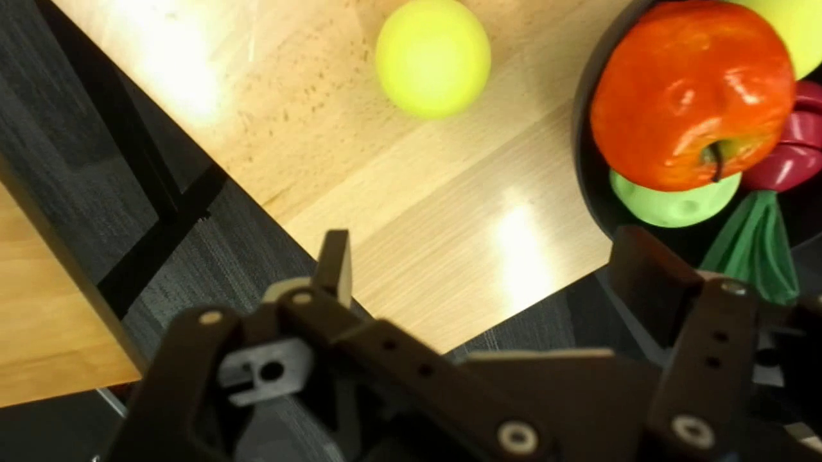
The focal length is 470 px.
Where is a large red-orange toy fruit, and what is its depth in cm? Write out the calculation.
Position in the image: (690, 96)
Endpoints: (609, 57), (779, 137)
Apparent size = sqrt((779 - 609)^2 + (137 - 57)^2) = 188 px
Actual size ≈ 7.3 cm
Depth = focal length * actual size / apparent size = 470 * 7.3 / 188 = 18.2 cm
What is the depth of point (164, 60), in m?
0.271
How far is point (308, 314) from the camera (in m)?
0.105
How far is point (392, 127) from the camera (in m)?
0.292
